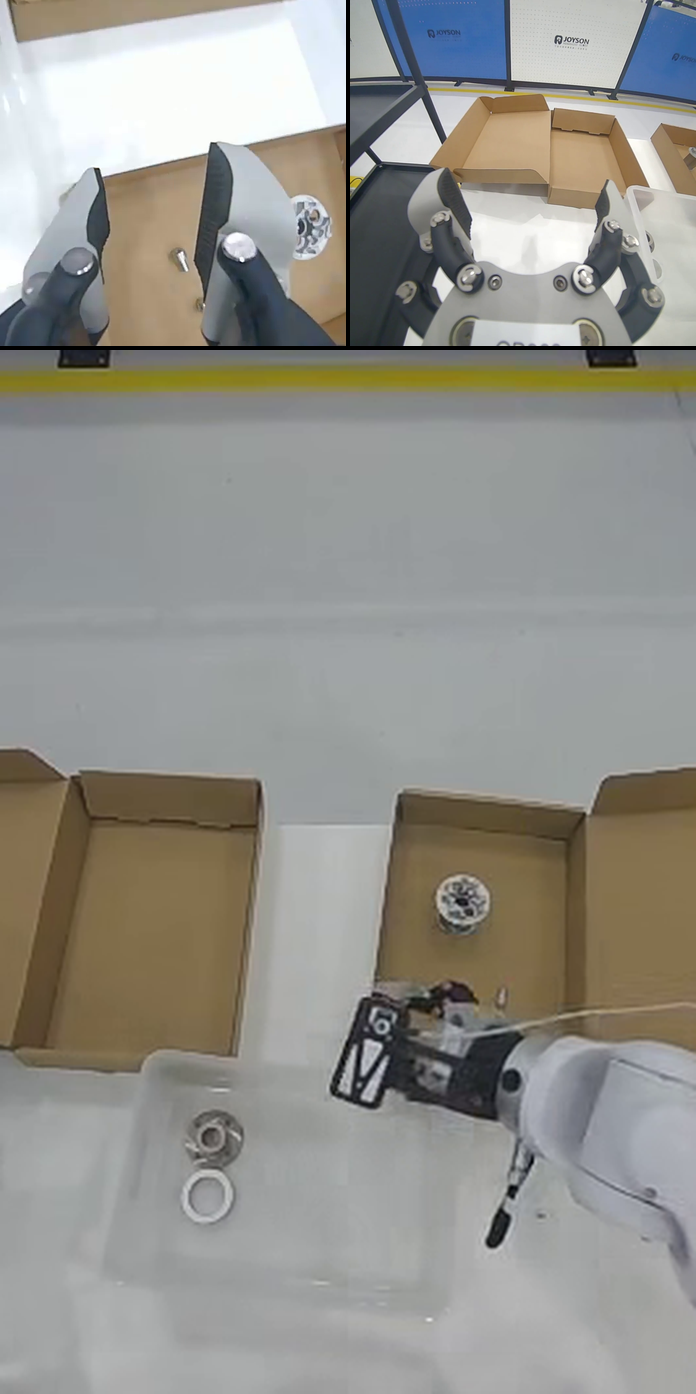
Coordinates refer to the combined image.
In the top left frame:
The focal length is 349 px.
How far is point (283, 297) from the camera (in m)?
0.08
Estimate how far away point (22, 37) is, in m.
0.29
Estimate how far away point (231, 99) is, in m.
0.36
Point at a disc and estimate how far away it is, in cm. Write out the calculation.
Location: (312, 226)
Endpoints: (310, 196), (314, 257)
Apparent span = sqrt((314 - 310)^2 + (257 - 196)^2) = 61 px
True span ≈ 5.5 cm
Distance = focal length * true span / apparent span = 349 * 5.5 / 61 = 31.5 cm
